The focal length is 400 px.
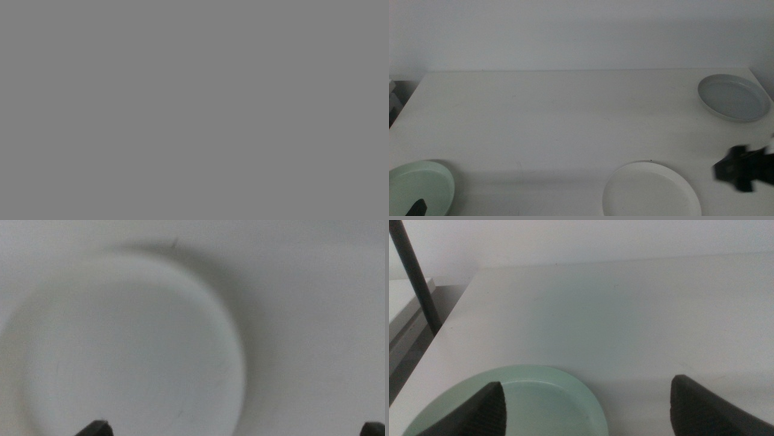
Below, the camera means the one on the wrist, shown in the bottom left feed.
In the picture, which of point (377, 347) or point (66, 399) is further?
point (66, 399)

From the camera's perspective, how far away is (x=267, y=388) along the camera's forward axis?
0.279 meters

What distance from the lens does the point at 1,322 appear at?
1.076 feet

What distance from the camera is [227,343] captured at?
0.936ft

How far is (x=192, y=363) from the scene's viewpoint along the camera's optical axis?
0.290 metres

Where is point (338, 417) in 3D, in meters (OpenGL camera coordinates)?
(0.100, -0.062, -0.268)

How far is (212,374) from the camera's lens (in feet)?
0.938

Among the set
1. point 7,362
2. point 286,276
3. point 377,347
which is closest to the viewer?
point 377,347

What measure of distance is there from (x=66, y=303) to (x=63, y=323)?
16mm

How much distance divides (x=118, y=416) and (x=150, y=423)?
26 millimetres

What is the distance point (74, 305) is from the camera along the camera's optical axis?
1.042 ft

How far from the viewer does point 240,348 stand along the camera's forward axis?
283mm

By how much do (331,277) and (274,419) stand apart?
0.356 feet

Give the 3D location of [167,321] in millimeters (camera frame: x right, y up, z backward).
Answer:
(-18, 5, -299)

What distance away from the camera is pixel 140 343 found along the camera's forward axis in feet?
0.987

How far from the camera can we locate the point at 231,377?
0.923 ft

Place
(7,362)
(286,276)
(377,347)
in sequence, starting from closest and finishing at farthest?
(377,347)
(286,276)
(7,362)

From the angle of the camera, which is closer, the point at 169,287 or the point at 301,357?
the point at 301,357

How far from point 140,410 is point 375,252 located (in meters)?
0.203

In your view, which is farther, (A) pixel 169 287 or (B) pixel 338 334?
(A) pixel 169 287

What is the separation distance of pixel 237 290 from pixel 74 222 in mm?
144

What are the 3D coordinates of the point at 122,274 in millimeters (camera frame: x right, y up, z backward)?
(-54, 42, -315)
